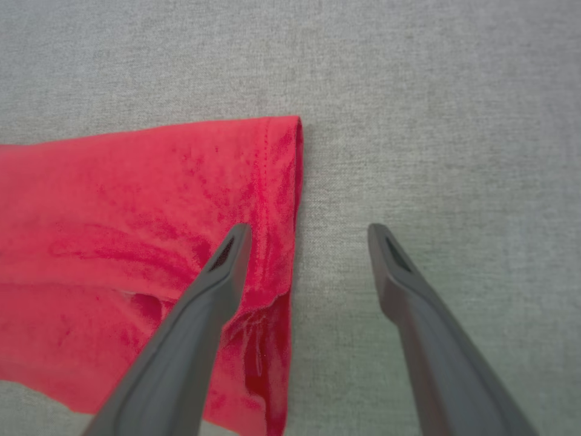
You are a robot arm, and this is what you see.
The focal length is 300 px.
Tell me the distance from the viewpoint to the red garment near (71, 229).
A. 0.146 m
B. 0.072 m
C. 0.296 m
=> A
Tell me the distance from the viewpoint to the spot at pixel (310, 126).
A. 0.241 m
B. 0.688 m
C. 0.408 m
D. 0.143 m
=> D
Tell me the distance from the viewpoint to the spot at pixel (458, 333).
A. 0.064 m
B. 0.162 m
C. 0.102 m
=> A
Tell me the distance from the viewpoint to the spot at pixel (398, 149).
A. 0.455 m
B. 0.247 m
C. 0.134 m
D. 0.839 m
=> C
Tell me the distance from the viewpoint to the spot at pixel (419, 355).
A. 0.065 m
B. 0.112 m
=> A
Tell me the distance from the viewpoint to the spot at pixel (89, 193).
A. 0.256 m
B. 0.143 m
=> B
